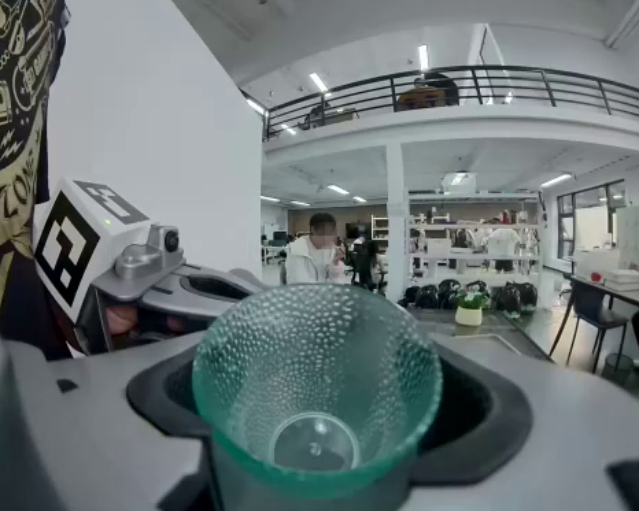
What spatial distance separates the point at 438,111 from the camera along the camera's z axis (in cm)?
220.6

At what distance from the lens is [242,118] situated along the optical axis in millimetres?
1308

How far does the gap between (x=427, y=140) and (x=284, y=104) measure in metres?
2.872

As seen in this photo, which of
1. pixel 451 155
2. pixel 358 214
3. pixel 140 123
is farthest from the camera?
pixel 358 214

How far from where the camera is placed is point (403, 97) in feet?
8.746

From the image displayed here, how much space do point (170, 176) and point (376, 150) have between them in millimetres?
2985

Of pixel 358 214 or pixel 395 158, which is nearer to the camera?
pixel 395 158

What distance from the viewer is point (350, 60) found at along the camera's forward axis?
4.144 meters

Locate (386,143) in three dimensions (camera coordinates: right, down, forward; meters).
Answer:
(0.982, -1.633, 2.684)

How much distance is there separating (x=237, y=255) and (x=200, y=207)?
0.458m

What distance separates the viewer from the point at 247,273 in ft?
4.839

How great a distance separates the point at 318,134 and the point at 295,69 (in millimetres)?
3687

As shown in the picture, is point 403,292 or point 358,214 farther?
point 358,214

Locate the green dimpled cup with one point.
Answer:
[316,389]

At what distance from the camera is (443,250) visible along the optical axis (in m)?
2.609

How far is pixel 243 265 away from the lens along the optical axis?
1.504 m

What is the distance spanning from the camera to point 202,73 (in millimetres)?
889

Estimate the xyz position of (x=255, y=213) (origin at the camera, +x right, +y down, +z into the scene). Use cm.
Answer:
(-51.5, -33.8, 160.1)
